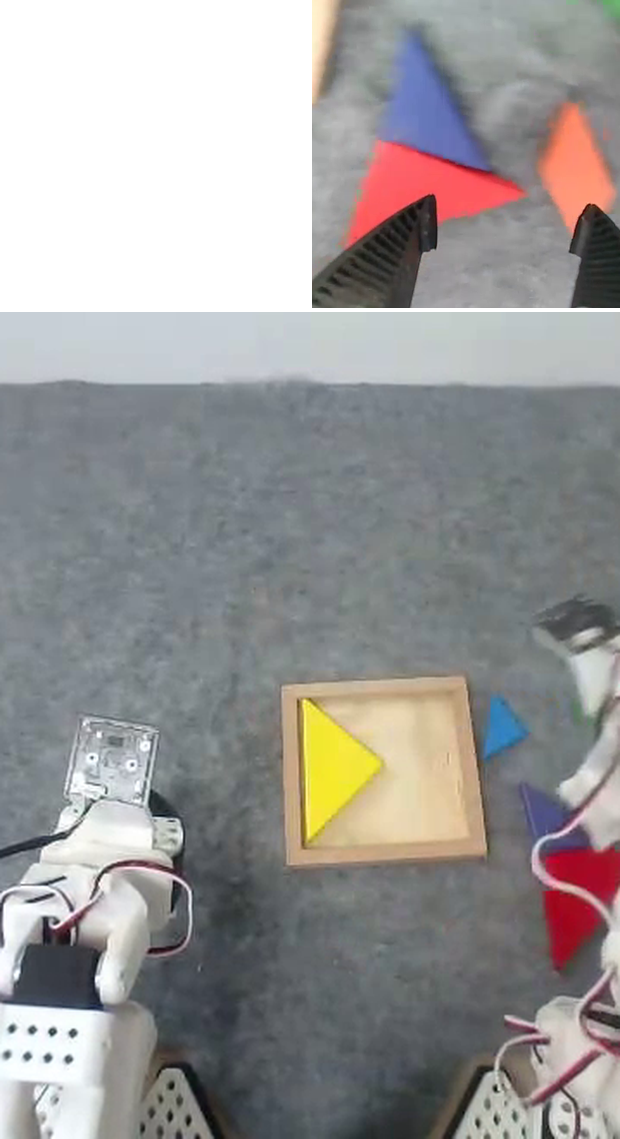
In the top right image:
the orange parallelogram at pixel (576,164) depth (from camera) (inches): 6.6
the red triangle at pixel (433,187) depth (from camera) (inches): 6.6
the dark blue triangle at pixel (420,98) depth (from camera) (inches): 5.9
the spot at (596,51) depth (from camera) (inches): 5.8
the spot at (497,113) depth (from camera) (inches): 6.2
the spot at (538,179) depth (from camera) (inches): 6.8
